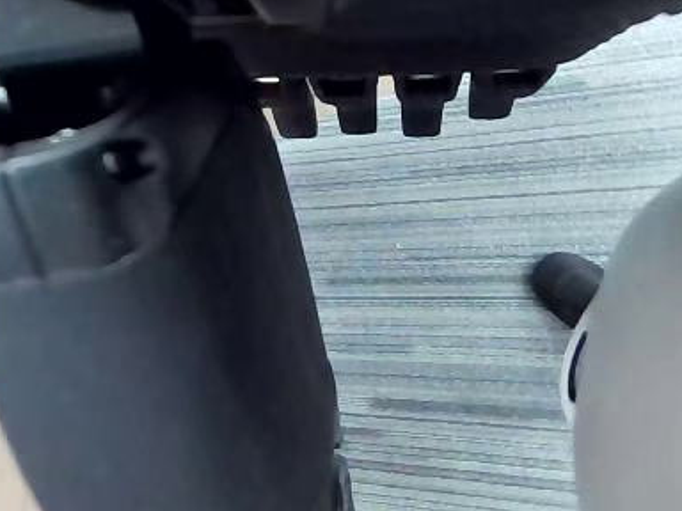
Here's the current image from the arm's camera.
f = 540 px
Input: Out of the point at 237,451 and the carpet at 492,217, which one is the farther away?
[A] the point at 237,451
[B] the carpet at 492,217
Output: B
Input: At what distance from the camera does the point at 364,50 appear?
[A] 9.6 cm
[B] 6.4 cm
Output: B
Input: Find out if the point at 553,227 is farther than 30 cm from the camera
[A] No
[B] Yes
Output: B
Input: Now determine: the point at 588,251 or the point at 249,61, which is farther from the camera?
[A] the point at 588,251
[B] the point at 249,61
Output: A
